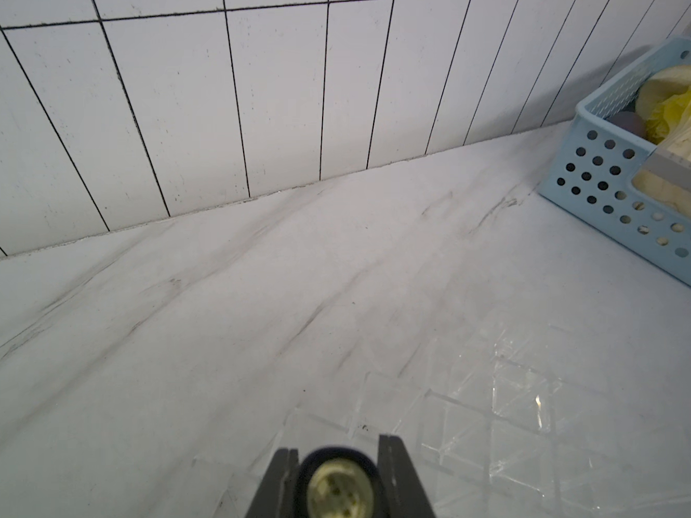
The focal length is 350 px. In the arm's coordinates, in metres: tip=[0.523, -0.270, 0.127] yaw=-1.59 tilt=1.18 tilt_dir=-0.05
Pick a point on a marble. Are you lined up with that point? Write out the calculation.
Marble: pixel (17, 392)
Where the gripper would land if lowered straight down: (302, 517)
Gap right in the picture ≈ -0.167 m
Gap up in the picture ≈ 0.055 m
Picture right, in the arm's axes = (cos(yaw), sin(yaw)) = (cos(-1.59), sin(-1.59)) = (-0.019, -1.000)
Picture up, in the arm's axes = (-sin(yaw), cos(yaw)) = (1.000, -0.019)
Move = gap right × picture right + gap up × picture up = -0.167 × (-0.019, -1.000) + 0.055 × (1.000, -0.019) = (0.058, 0.166) m
New position = tip + move = (0.523, -0.270) + (0.058, 0.166) = (0.581, -0.104) m
Length of the move = √(0.058² + 0.166²) = 0.176 m
Lined up (within 0.02 m)? 0.176 ≥ 0.02, so no
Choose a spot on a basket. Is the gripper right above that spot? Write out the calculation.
Basket: pixel (599, 143)
Where the gripper would land if lowered straight down: (302, 517)
Gap right in the picture ≈ 0.229 m
Gap up in the picture ≈ 0.226 m
Picture right, in the arm's axes = (cos(yaw), sin(yaw)) = (cos(-1.59), sin(-1.59)) = (-0.019, -1.000)
Picture up, in the arm's axes = (-sin(yaw), cos(yaw)) = (1.000, -0.019)
Move = gap right × picture right + gap up × picture up = 0.229 × (-0.019, -1.000) + 0.226 × (1.000, -0.019) = (0.222, -0.233) m
New position = tip + move = (0.523, -0.270) + (0.222, -0.233) = (0.745, -0.503) m
Length of the move = √(0.222² + (-0.233)²) = 0.322 m
Lined up (within 0.02 m)? 0.322 ≥ 0.02, so no
